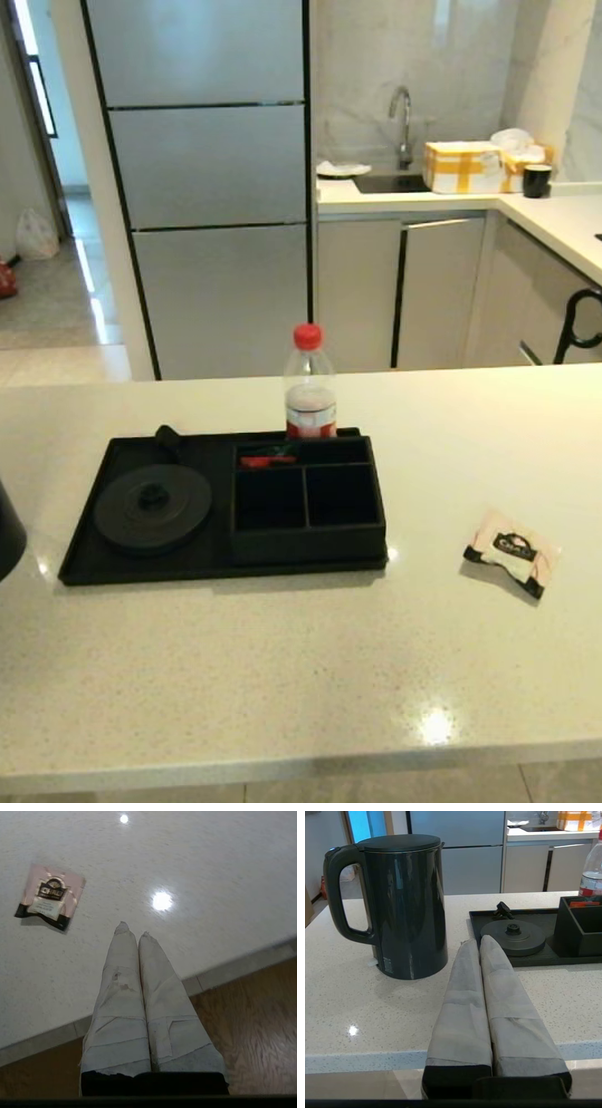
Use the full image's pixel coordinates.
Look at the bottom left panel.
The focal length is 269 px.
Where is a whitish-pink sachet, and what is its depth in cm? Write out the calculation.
Position in the image: (51, 895)
Endpoints: (43, 919), (60, 869)
Size in the image = sqrt((60 - 43)^2 + (919 - 869)^2) = 53 px
Real size: about 8.5 cm
Depth = focal length * real size / size in the image = 269 * 8.5 / 53 = 43.1 cm
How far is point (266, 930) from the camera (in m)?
0.339
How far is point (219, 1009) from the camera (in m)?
1.133
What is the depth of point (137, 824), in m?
0.402
